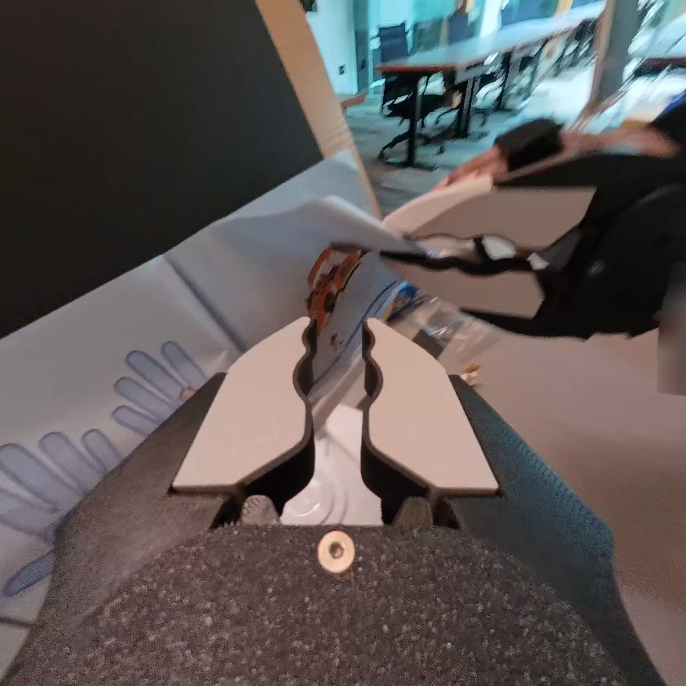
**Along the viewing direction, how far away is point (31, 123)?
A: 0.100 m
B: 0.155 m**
A

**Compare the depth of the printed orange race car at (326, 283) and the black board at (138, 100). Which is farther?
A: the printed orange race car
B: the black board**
A

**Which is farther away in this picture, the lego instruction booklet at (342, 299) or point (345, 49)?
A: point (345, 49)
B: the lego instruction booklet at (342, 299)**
A

